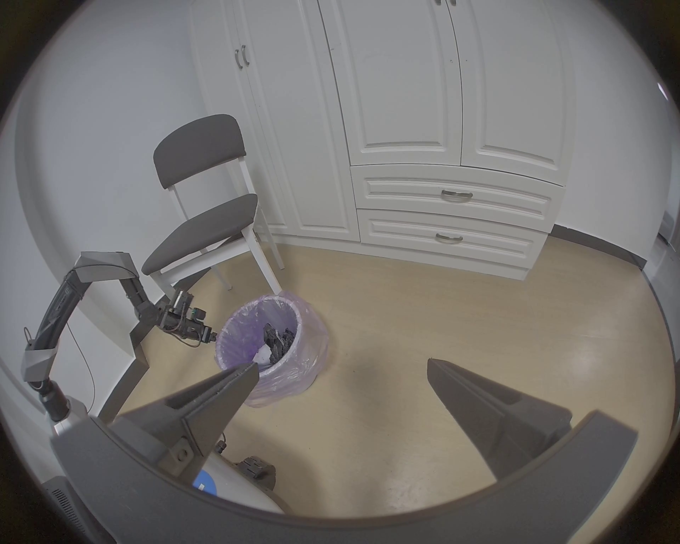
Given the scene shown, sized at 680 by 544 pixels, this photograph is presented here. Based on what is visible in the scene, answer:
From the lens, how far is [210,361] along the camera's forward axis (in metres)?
0.603

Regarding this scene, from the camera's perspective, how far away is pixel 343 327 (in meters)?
0.654

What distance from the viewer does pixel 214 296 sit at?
2.996ft

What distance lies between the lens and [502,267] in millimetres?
631

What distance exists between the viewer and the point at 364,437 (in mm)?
375

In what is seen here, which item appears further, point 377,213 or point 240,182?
point 240,182

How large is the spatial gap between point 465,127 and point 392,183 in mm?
320

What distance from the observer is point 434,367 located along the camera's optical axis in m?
0.084

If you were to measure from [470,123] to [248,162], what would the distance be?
100.6 centimetres

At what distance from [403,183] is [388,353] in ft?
1.945

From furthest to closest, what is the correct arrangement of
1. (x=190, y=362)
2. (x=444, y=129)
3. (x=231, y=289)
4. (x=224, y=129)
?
(x=231, y=289)
(x=190, y=362)
(x=224, y=129)
(x=444, y=129)

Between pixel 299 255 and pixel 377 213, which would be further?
pixel 299 255

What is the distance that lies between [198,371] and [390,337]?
767 mm

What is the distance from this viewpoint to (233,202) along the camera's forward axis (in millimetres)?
616

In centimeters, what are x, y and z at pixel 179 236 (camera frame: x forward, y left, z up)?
(47.5, 52.6, 11.7)

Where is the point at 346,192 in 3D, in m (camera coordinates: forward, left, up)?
(0.743, -0.030, 0.342)

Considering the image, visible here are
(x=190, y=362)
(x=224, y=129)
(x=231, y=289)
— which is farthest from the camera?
(x=231, y=289)

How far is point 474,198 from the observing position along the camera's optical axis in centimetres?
52.5

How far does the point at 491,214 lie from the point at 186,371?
1.349m

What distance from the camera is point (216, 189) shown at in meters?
1.064

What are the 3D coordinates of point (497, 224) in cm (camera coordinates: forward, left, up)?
(53.7, -58.2, 17.6)

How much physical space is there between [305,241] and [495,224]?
0.960 m

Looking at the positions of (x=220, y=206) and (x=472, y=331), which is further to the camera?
(x=220, y=206)
